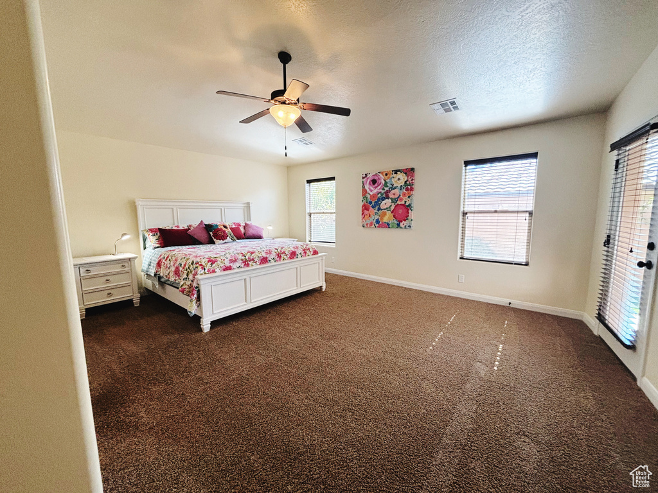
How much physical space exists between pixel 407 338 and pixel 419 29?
8.45 feet

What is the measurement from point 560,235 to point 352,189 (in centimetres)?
319

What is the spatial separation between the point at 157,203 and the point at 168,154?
84cm

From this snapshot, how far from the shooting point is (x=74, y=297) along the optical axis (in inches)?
24.9

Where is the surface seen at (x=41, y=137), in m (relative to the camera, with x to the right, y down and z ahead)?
(-0.58, -0.22, 0.52)

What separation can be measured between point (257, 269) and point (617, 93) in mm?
4121

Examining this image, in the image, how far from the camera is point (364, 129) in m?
3.46

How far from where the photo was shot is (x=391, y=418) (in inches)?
64.2

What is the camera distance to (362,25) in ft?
5.35

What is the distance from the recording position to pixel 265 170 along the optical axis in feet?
18.4

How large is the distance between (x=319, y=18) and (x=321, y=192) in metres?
4.01

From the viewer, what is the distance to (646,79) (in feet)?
6.49

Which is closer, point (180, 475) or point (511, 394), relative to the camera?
point (180, 475)

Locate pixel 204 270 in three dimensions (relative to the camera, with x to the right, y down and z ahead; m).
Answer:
(-1.36, 0.26, 2.79)

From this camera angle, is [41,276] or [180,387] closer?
[41,276]

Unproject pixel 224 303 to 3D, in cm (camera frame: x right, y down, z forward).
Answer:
(-122, 66, 297)

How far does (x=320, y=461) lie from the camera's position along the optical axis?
4.43 ft

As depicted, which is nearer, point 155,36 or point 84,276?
point 155,36

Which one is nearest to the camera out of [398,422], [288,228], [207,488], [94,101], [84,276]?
[207,488]

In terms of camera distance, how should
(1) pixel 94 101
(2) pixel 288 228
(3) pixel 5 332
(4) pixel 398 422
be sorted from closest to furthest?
(3) pixel 5 332
(4) pixel 398 422
(1) pixel 94 101
(2) pixel 288 228

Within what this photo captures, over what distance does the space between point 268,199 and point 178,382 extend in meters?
4.32

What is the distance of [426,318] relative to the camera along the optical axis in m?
3.13

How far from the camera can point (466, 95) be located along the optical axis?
8.17ft
